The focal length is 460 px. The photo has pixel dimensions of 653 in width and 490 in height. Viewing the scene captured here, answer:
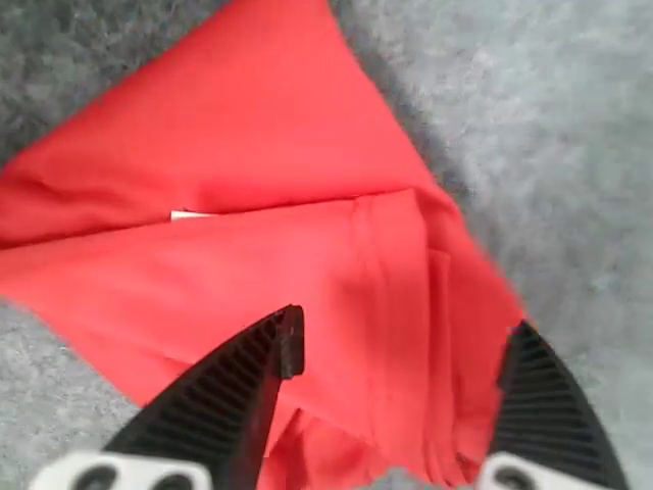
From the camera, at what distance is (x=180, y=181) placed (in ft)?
0.461

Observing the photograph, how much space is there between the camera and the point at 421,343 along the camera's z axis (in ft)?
0.495

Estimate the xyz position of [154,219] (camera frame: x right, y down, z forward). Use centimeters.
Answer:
(-5.8, -0.8, 14.6)

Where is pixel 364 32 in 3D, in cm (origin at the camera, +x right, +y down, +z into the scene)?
(0.9, -6.6, 14.3)

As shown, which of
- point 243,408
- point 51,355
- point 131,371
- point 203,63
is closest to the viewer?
point 243,408

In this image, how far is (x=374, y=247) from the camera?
0.479 feet

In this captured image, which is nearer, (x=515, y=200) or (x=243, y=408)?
(x=243, y=408)

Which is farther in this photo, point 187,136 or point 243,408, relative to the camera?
point 187,136

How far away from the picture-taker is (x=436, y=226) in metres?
0.152

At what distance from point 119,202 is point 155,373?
0.192 feet

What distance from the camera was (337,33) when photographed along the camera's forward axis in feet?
0.447

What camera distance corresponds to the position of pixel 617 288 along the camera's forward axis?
0.180m

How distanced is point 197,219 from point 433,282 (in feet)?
0.258

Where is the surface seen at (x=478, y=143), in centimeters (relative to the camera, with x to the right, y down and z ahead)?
(4.8, -3.5, 15.7)

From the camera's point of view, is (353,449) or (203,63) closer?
(203,63)

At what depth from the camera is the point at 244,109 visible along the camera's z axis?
5.62 inches

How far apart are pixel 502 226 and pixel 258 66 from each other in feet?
0.330

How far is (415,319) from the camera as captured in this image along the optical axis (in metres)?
0.150

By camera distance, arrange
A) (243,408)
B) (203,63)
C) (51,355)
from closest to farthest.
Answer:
1. (243,408)
2. (203,63)
3. (51,355)

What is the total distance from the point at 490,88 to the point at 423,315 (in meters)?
0.077

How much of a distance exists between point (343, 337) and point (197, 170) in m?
0.071

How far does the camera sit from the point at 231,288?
0.149 metres

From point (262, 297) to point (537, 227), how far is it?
102mm
